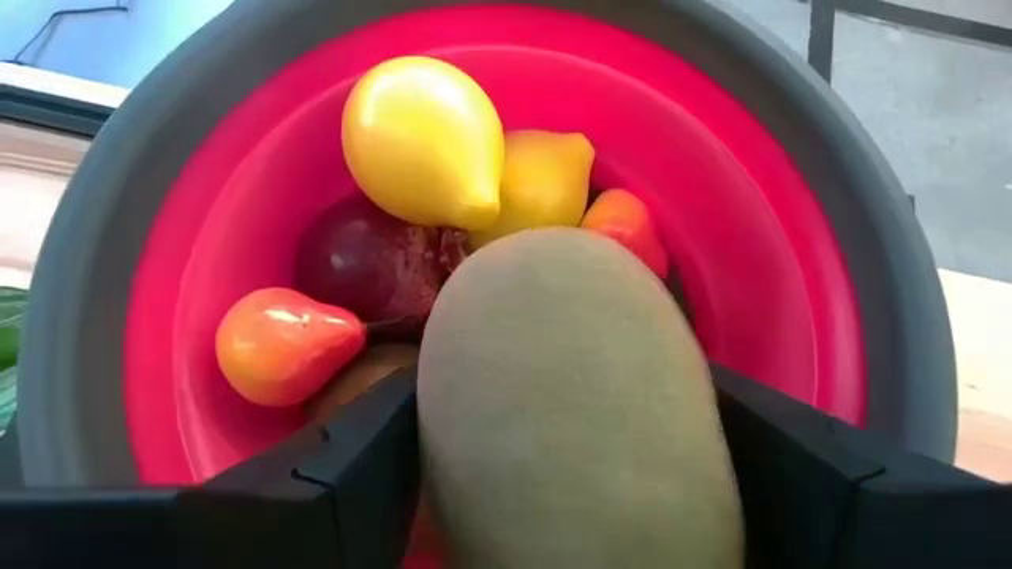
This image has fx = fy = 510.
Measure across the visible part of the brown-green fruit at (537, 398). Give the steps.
True size ≈ 4.5 cm
Edge pixels: (418, 398), (715, 398)
Apparent size = 715 - 418 = 297 px
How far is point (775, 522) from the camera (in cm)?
7.3
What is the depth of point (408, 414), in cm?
8.2
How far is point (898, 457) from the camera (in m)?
0.063
